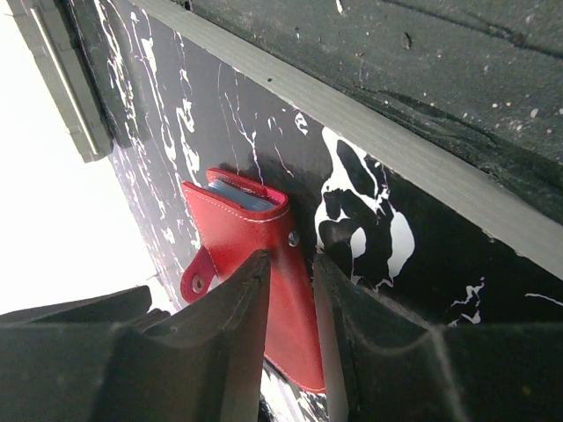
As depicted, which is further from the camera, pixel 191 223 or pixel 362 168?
pixel 191 223

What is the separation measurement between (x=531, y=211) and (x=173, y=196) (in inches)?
11.35

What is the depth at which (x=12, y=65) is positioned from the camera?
53.1 cm

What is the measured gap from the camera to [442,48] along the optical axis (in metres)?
0.088

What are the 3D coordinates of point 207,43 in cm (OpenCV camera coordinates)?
(-3.0, -6.9, 15.7)

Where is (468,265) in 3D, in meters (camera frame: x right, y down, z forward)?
(0.044, 0.013, 0.088)

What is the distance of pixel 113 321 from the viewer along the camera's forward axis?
197 mm

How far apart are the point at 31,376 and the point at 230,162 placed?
0.514 ft

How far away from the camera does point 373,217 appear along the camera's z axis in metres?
0.111

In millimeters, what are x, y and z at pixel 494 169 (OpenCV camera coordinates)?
(47, -9, 82)

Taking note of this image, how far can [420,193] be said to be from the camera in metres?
0.090

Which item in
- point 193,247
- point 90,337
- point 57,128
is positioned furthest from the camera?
point 57,128

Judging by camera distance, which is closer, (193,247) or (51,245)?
(193,247)

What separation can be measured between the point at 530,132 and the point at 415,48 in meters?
0.034

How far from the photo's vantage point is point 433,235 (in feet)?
0.305

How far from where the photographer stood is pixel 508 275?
79mm

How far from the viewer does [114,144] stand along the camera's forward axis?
0.488 metres

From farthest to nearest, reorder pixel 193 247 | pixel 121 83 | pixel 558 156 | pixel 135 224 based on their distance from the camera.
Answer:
pixel 135 224, pixel 193 247, pixel 121 83, pixel 558 156

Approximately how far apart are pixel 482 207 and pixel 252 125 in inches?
3.59

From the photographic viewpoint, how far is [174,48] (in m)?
0.180

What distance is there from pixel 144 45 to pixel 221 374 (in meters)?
0.203

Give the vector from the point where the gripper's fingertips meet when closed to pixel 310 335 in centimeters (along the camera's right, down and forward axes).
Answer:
(1.0, 3.7, 2.2)

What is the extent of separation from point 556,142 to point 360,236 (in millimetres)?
59

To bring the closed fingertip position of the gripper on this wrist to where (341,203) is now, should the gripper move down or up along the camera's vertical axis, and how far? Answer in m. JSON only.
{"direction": "up", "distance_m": 0.021}

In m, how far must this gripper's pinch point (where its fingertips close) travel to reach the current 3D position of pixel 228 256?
0.044

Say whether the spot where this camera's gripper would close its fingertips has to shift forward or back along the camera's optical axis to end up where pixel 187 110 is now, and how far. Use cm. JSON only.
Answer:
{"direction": "forward", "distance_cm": 5.3}

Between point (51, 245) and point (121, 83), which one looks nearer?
point (121, 83)
